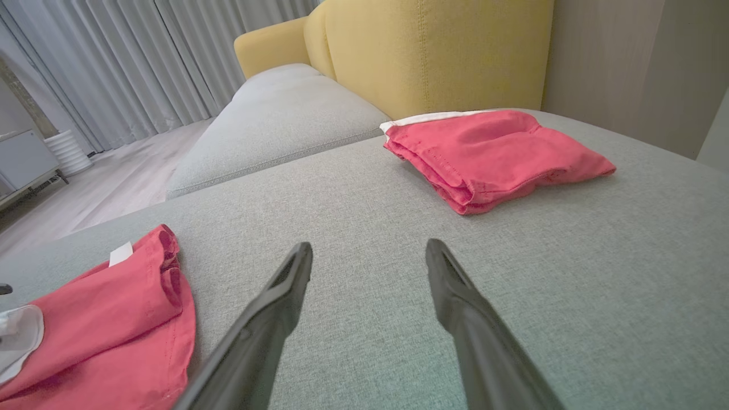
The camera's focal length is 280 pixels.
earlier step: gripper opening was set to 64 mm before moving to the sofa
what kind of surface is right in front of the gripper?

a grey fabric sofa seat

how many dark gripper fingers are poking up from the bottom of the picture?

there are two gripper fingers.

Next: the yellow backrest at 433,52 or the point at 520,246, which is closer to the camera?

Pretty sure it's the point at 520,246.

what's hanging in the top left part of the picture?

that's a long grey curtain.

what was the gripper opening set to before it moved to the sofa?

64 mm

